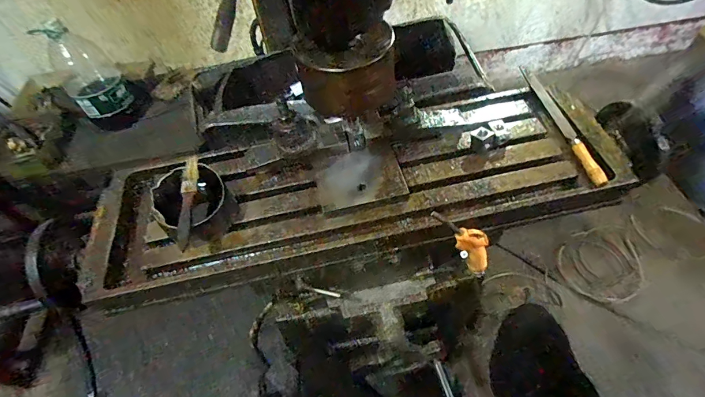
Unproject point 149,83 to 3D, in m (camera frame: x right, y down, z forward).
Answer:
(-0.777, -0.440, 1.420)

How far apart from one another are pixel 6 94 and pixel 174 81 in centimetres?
80.1

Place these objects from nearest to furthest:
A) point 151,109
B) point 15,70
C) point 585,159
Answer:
point 585,159 → point 151,109 → point 15,70

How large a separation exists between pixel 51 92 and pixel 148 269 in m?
1.315

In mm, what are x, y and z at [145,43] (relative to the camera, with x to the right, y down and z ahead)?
(-864, -645, 1549)

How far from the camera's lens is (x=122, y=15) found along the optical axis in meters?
1.472

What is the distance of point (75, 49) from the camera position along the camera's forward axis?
123.4cm

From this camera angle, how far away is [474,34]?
1.805m

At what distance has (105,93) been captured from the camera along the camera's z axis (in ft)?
4.270

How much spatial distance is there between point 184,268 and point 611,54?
7.718 ft

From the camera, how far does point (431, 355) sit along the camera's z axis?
2.088 ft

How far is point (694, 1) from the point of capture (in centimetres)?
169.0

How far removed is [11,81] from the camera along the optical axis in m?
1.613

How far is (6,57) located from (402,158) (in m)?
1.919

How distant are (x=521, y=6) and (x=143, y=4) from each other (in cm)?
164.0

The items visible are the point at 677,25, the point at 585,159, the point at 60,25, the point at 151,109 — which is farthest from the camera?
the point at 677,25

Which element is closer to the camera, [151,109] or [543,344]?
[543,344]

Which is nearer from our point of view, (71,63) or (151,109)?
(71,63)

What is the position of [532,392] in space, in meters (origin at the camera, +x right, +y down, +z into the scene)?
(0.302, 0.324, 0.622)

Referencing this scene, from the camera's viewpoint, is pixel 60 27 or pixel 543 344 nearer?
pixel 543 344

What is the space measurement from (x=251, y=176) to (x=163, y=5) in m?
1.295

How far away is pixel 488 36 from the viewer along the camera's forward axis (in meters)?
1.823

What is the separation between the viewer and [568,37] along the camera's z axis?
1.899 m
